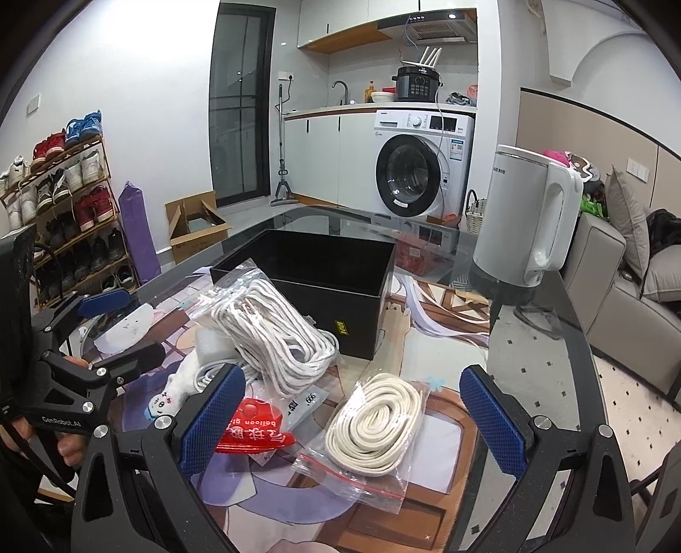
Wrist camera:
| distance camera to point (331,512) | 0.129 metres |
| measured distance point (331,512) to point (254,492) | 0.055 metres |
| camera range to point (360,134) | 1.559 metres |
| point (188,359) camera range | 0.199 metres |
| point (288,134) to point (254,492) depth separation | 1.933 metres |
